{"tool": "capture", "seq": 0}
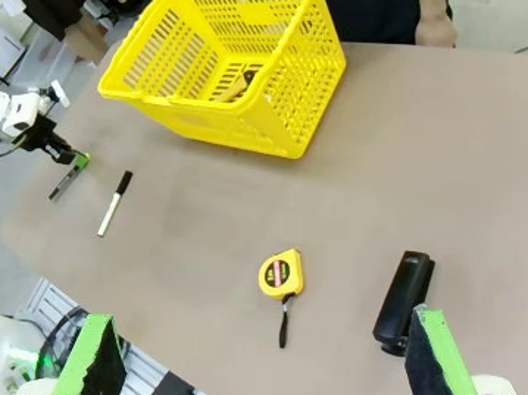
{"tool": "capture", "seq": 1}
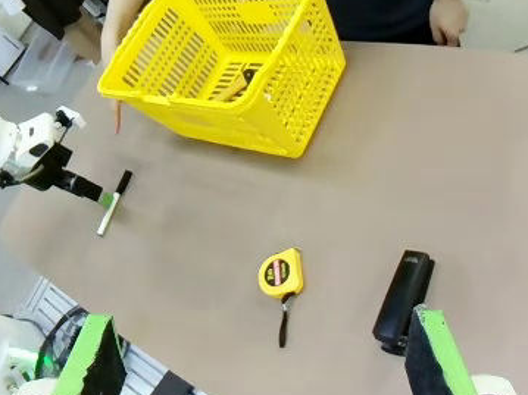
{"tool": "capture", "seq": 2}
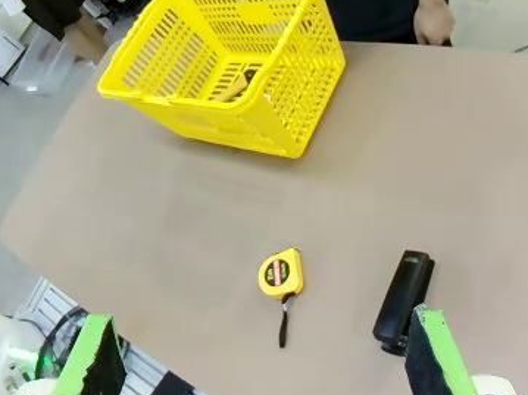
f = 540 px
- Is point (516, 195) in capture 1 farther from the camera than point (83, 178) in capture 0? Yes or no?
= no
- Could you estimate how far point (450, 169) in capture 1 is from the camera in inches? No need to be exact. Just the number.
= 25
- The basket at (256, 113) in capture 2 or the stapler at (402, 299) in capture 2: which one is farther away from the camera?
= basket
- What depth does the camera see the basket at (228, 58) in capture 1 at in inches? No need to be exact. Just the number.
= 38
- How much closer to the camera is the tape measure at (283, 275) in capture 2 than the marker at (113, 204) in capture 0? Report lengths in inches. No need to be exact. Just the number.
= 12
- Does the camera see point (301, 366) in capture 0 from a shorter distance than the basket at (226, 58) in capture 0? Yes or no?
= yes
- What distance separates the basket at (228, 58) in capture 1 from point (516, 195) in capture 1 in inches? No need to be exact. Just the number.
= 23
